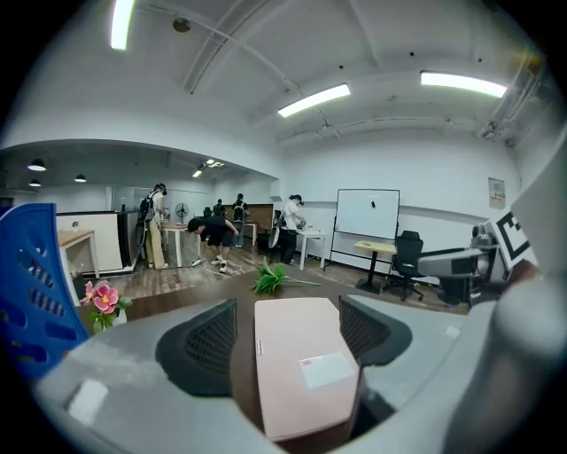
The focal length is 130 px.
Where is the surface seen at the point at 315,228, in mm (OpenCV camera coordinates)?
(667, -86, 3189)

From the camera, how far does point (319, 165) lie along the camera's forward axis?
9.716ft

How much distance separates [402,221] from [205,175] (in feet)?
23.530

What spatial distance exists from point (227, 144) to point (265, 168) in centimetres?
109.4

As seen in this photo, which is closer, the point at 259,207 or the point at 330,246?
the point at 330,246

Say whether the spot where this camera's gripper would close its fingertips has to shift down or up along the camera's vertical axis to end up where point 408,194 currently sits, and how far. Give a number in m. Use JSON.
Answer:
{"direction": "up", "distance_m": 0.738}

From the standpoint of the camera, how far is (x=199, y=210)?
5.374m

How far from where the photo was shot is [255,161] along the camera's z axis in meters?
2.929

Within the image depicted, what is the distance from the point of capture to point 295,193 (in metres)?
3.445

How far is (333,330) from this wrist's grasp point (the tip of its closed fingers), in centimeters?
26.1

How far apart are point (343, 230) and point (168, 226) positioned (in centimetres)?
334.9

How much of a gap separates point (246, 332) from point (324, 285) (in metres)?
0.402

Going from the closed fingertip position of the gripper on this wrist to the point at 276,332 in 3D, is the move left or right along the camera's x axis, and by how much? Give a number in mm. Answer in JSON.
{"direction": "left", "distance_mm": 34}

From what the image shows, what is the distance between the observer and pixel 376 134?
2112 mm

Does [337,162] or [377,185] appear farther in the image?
[337,162]

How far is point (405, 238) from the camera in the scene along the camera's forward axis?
6.345ft

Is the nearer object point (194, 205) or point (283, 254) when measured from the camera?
point (283, 254)

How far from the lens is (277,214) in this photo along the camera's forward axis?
8.654 feet

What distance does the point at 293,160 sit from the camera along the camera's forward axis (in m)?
3.402

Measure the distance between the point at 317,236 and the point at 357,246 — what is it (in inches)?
32.44

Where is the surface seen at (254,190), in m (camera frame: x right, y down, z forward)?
(-1.192, -1.485, 4.551)

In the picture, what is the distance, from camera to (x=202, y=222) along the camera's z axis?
6.700 feet

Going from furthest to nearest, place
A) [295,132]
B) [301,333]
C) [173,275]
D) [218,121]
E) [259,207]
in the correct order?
1. [259,207]
2. [295,132]
3. [218,121]
4. [173,275]
5. [301,333]

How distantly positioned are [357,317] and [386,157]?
10.289 ft

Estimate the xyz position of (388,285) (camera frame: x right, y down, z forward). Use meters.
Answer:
(1.738, 0.924, 1.913)

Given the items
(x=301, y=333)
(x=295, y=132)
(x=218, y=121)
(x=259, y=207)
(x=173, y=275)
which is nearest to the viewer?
(x=301, y=333)

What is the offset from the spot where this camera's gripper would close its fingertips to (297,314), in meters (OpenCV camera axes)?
(0.016, 0.167, 0.215)
